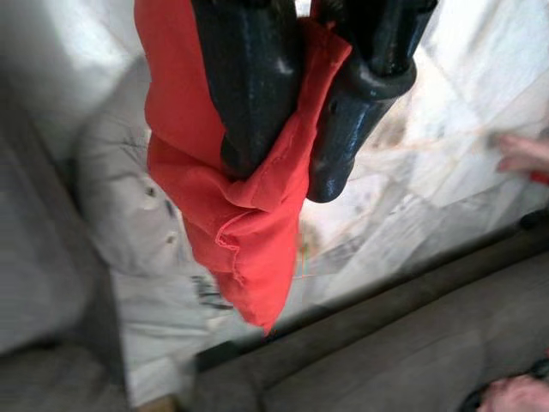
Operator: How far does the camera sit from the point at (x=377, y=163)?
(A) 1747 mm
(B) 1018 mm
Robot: B
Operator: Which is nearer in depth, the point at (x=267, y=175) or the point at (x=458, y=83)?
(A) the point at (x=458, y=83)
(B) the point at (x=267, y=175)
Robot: B
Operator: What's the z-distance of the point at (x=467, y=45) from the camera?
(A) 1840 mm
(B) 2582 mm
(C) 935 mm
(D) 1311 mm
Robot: C
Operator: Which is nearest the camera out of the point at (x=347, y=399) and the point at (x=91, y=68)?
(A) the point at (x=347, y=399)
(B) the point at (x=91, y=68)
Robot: B
